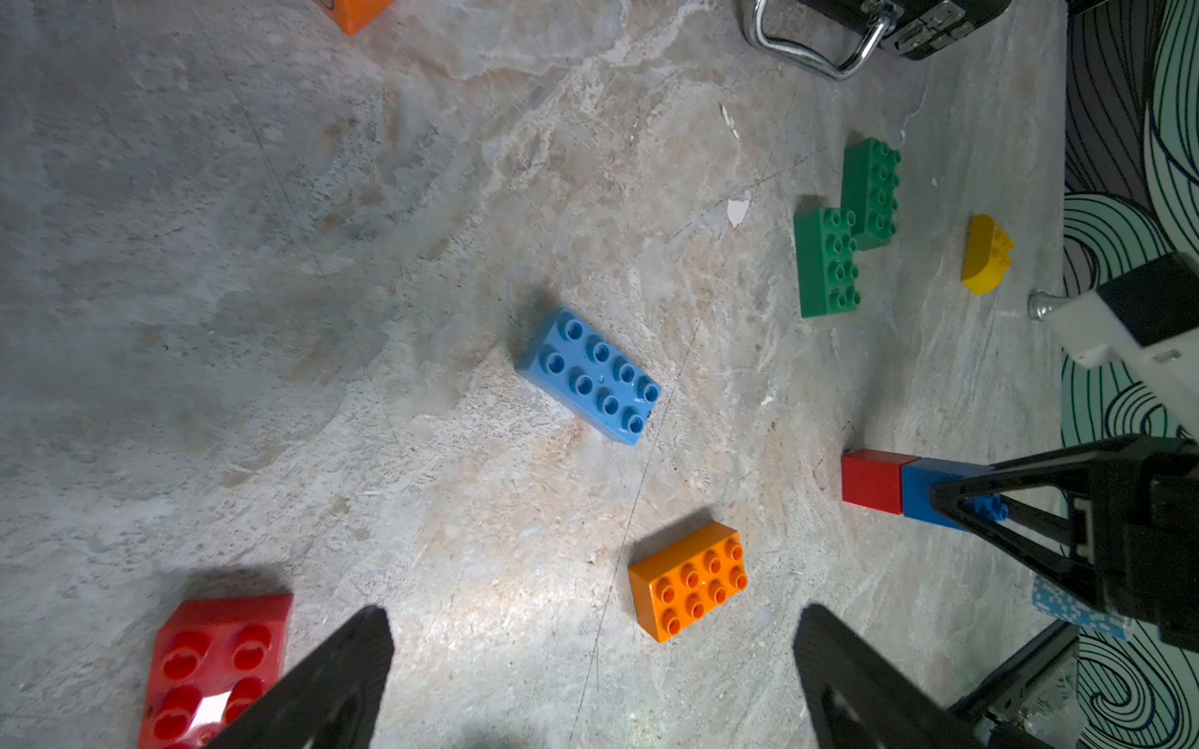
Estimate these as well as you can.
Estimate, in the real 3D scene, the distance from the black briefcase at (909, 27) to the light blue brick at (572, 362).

34.1 centimetres

